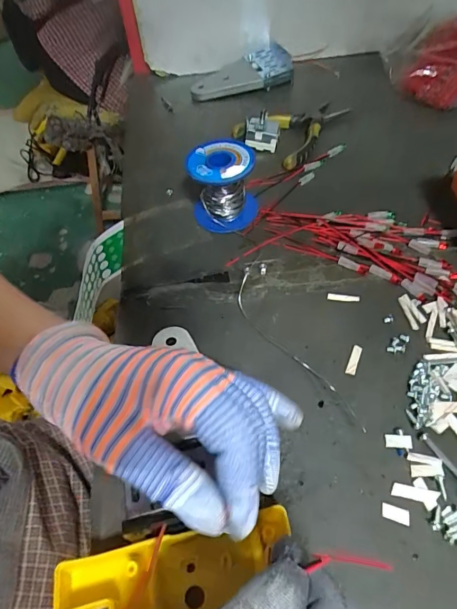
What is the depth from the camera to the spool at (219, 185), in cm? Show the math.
Opposite edges: (221, 139), (221, 233)
Real size parallel to the image plane ≈ 9.1 cm
Size in pixels = 233 − 139 = 94 px
Focal length ≈ 410 px
Depth = focal length × real size / size in pixels = 410 × 9.1 / 94 = 39.7 cm
